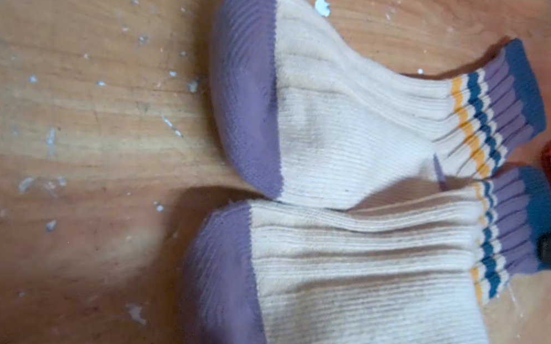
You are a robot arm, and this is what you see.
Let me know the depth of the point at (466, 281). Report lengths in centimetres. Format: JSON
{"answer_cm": 16.8}
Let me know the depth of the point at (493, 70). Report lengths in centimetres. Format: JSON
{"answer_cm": 27.0}
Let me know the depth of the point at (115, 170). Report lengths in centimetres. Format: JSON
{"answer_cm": 10.7}
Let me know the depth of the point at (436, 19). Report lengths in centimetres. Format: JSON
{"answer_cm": 24.8}
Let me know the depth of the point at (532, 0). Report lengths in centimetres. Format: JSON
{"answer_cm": 37.4}
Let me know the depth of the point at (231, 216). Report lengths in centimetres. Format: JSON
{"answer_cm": 11.7}
